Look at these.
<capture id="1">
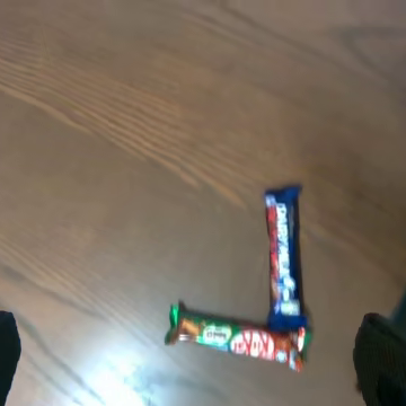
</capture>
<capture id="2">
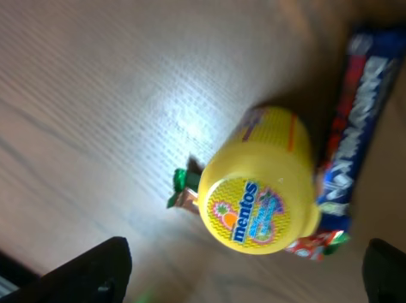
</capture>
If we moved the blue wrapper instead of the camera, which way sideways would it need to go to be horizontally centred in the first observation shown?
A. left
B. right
A
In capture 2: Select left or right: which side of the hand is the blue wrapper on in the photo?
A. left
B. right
B
